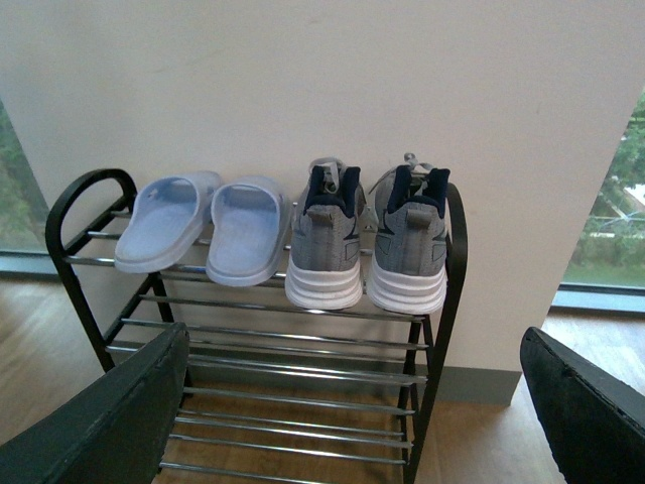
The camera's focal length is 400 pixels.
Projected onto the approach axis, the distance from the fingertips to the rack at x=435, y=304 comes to 23.9 cm.
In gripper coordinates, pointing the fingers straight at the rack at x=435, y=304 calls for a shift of 10.3 cm to the right and 17.8 cm down.
